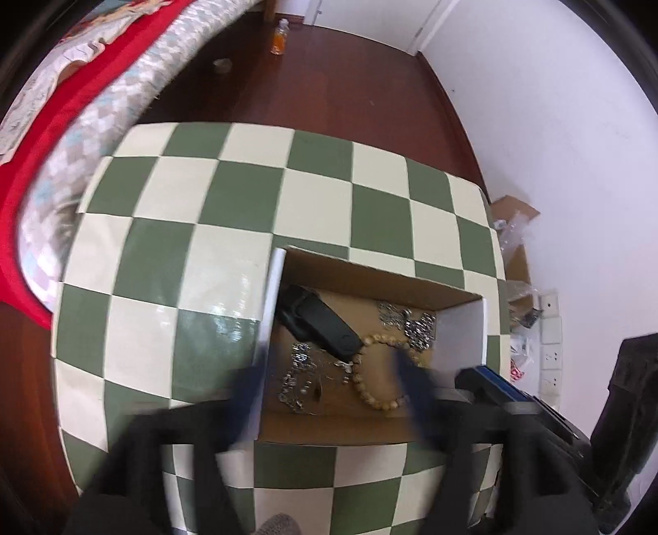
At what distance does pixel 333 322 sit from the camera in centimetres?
17.3

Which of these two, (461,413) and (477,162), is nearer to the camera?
(461,413)

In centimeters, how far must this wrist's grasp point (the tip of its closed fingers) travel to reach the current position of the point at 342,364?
9.7

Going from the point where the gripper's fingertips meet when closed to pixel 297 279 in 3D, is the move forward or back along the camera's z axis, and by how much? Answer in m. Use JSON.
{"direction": "forward", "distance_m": 0.078}

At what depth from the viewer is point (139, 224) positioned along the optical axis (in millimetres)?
193

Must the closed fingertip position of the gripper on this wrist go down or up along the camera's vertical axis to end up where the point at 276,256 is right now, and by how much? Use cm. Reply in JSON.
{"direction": "up", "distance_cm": 4.9}

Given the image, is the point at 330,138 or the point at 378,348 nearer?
the point at 378,348

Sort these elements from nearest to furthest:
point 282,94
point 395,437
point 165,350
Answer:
point 395,437
point 165,350
point 282,94

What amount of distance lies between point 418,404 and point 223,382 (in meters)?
0.169

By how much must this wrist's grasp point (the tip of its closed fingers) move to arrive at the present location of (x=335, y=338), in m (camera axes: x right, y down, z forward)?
(0.003, 0.005, 0.039)

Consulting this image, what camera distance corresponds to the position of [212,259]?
209mm

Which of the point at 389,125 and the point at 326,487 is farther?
the point at 389,125

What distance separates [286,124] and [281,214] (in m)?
0.807

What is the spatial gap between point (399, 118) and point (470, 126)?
0.408 m

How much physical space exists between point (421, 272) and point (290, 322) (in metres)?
0.155

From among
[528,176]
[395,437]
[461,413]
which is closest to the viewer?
[461,413]

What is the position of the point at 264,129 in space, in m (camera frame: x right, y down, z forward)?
(-0.081, -0.182, 0.260)

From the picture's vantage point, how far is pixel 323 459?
190 mm

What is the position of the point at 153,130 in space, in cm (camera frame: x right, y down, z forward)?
(-22.6, -18.9, 21.8)

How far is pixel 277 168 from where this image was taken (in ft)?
0.822

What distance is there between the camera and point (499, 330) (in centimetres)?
28.7

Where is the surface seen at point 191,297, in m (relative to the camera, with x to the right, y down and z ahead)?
(-0.121, 0.016, 0.196)

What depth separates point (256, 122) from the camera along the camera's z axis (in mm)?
795

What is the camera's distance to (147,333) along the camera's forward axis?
0.176 meters

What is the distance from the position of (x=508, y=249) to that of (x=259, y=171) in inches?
34.29

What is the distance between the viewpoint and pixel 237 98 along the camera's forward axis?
80.4cm

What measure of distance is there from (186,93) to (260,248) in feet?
3.585
